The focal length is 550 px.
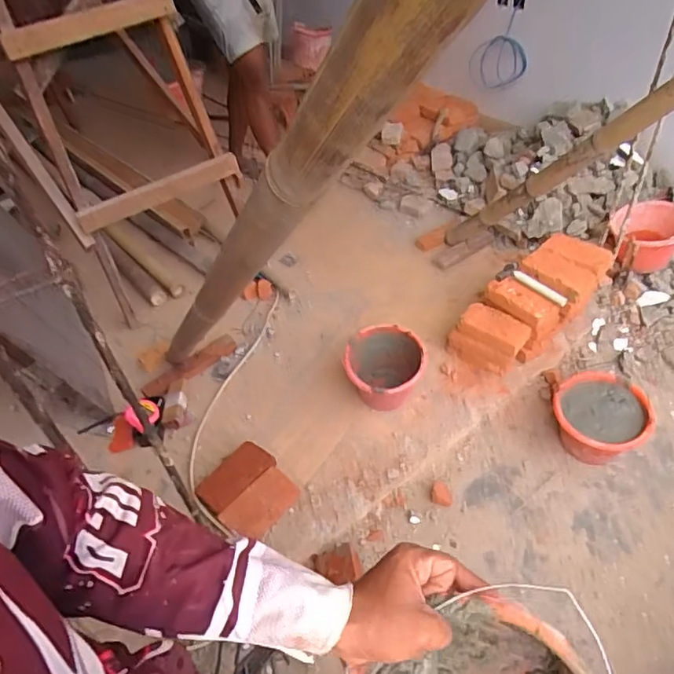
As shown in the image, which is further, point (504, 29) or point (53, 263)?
point (504, 29)

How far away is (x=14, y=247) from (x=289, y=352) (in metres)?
0.945

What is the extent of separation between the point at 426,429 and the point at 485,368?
29.1 centimetres

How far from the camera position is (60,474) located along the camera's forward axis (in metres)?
0.377

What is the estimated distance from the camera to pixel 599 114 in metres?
2.330

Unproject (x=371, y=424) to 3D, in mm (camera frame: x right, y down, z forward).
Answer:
(111, 278, 1749)

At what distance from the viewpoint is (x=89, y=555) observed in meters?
0.379

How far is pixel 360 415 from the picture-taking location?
177.6cm

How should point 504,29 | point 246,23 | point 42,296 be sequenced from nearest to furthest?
point 42,296 < point 246,23 < point 504,29

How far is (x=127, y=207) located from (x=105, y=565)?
64.95 inches

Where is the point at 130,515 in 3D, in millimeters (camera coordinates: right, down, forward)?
(-147, 127, 392)

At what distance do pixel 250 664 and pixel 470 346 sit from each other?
1053 millimetres

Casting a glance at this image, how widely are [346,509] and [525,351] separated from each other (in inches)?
30.35

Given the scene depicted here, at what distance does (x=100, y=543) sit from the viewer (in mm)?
379

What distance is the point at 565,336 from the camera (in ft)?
6.298

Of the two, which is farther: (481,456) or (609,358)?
(609,358)

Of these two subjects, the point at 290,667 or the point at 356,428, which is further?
the point at 356,428

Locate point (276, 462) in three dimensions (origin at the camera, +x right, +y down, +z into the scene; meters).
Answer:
(-0.171, 0.356, 1.567)

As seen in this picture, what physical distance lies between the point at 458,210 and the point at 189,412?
1.524m

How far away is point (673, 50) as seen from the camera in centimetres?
141.8

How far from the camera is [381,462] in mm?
1582

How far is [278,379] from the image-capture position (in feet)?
6.260

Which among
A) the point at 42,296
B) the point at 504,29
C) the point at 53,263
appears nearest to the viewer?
the point at 53,263
